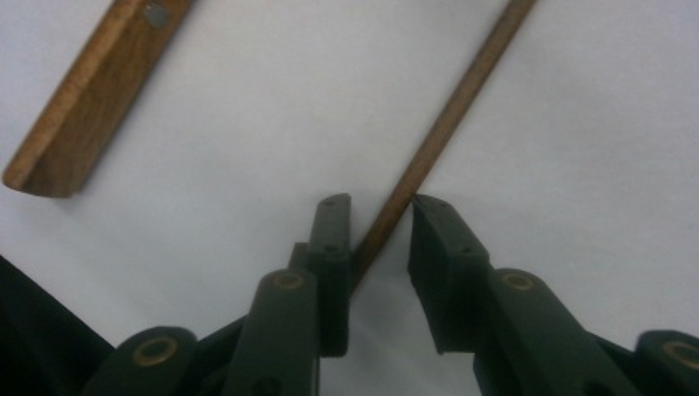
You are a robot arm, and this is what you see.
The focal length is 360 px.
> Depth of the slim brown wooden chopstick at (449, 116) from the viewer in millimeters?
107 millimeters
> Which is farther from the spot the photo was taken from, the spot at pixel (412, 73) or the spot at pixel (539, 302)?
the spot at pixel (412, 73)
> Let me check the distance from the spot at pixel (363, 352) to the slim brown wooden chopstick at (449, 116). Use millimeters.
78 millimeters
